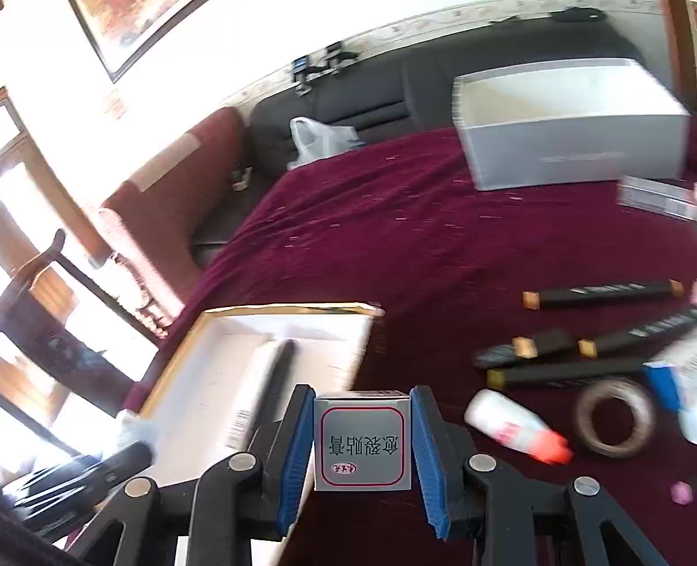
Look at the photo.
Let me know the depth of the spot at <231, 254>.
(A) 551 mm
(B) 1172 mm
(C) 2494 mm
(A) 551 mm
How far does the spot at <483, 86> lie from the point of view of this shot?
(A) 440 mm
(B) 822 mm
(A) 440 mm
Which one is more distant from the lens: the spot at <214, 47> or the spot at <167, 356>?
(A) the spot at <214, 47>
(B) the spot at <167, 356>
(A) the spot at <214, 47>
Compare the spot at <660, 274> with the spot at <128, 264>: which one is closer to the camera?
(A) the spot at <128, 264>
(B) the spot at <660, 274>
(B) the spot at <660, 274>
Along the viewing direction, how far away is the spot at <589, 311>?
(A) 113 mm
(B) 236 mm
(B) 236 mm
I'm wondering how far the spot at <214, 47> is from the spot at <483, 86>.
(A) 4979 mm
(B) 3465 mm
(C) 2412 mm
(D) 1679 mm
(D) 1679 mm
